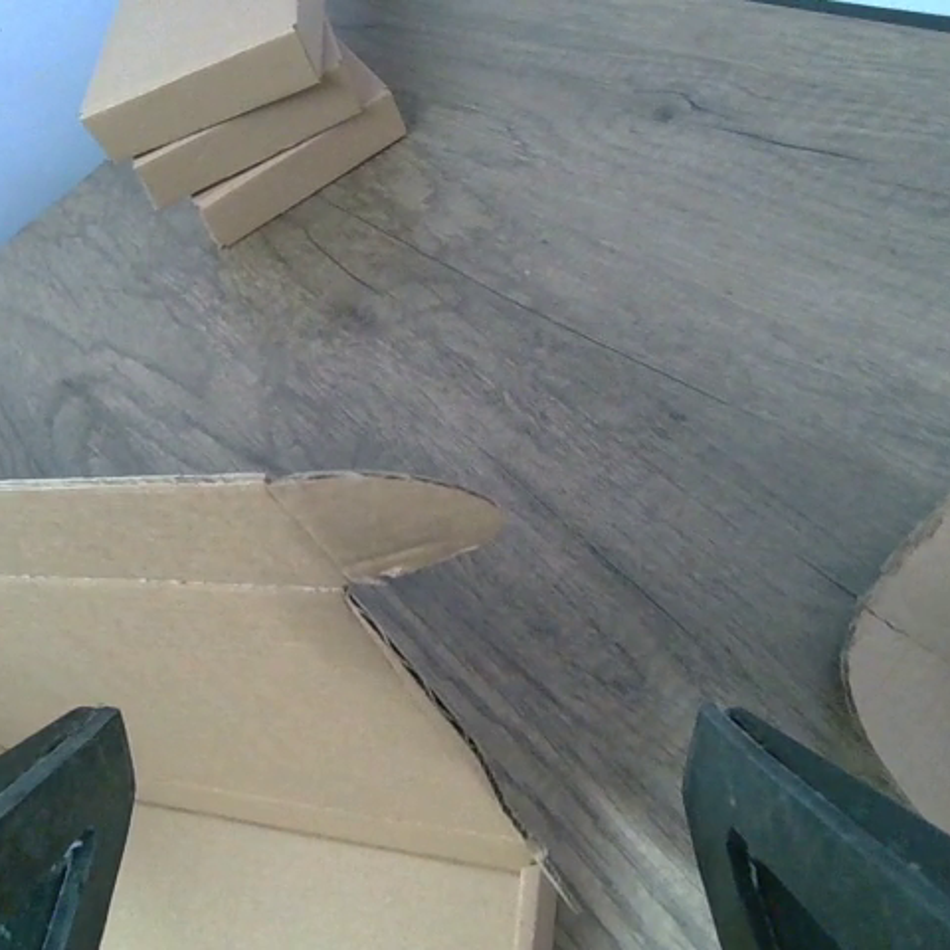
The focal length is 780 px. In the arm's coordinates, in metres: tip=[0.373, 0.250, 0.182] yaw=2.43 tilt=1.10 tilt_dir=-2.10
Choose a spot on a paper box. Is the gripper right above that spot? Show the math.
Paper box: pixel (187, 64)
Going straight down, the gripper lands at: (597, 912)
Offset right in the image ≈ -0.142 m
Offset up in the image ≈ 0.384 m
Image right, in the arm's axes = (cos(yaw), sin(yaw)) = (cos(2.43), sin(2.43)) = (-0.757, 0.653)
Image up, in the arm's axes = (-sin(yaw), cos(yaw)) = (-0.653, -0.757)
Move = offset right × image right + offset up × image up = -0.142 × (-0.757, 0.653) + 0.384 × (-0.653, -0.757) = (-0.143, -0.383) m
Target = tip + move = (0.373, 0.250) + (-0.143, -0.383) = (0.230, -0.133) m
Length of the move = √((-0.143)² + (-0.383)²) = 0.409 m
Lined up (within 0.02 m)? 0.409 ≥ 0.02, so no
